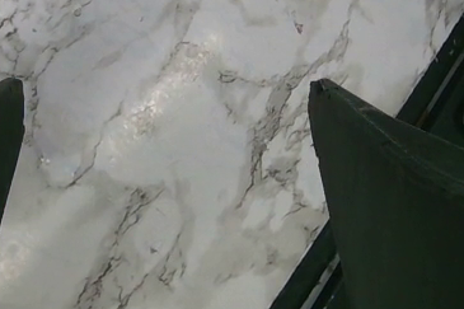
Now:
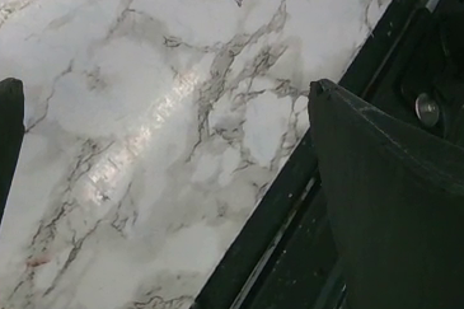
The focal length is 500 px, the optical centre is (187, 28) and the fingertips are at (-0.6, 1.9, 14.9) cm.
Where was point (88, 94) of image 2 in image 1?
[137, 139]
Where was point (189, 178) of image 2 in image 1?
[239, 225]
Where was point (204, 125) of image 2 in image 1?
[257, 167]
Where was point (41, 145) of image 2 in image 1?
[88, 197]
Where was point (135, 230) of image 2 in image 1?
[182, 283]
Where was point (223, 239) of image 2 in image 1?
[271, 288]
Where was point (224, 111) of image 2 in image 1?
[278, 151]
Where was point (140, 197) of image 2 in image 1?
[189, 248]
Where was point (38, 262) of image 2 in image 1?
out of view
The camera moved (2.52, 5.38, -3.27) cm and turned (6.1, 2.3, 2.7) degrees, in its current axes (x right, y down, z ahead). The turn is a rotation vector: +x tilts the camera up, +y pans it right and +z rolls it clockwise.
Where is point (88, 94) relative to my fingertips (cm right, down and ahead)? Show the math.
In image 1: (137, 139)
Lens distortion: small
Corrected for the turn = (137, 139) rotated by (-6.1, -2.3, -2.7) degrees = (122, 200)
Disparity in y = 200 − 94 = 106 px
Pixels from centre = 200 − 28 = 172 px
Depth = (focal length × move down − pixels from centre × move ahead) ÷ disparity = (500 × 5.38 − 172 × (-3.27)) ÷ 106 = (2690 − (-562.44)) ÷ 106 = 3252.44 ÷ 106 = 30.7 cm
Right of the camera = (x − centre x) × depth ÷ focal length = (88 − 187) × 30.7 ÷ 500 = -6.1 cm
Down from the camera = (y − centre y) × depth ÷ focal length = (94 − 28) × 30.7 ÷ 500 = 4.1 cm
From the fingertips = (right, down, depth) − fingertips = (-6.1, 4.1, 30.7) − (-0.6, 1.9, 14.9) = (-5.5, 2.2, 15.8) cm
Between the fingers? no
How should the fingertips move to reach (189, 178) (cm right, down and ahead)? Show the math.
In image 1: (239, 225)
Lens distortion: small
Corrected for the turn = (239, 225) rotated by (-6.1, -2.3, -2.7) degrees = (232, 286)
Disparity in y = 286 − 178 = 108 px
Pixels from centre = 286 − 28 = 258 px
Depth = (focal length × move down − pixels from centre × move ahead) ÷ disparity = (500 × 5.38 − 258 × (-3.27)) ÷ 108 = (2690 − (-843.66)) ÷ 108 = 3533.66 ÷ 108 = 32.7 cm
Right of the camera = (x − centre x) × depth ÷ focal length = (189 − 187) × 32.7 ÷ 500 = 0.1 cm
Down from the camera = (y − centre y) × depth ÷ focal length = (178 − 28) × 32.7 ÷ 500 = 9.8 cm
From the fingertips = (right, down, depth) − fingertips = (0.1, 9.8, 32.7) − (-0.6, 1.9, 14.9) = (0.7, 7.9, 17.8) cm
Between the fingers? no
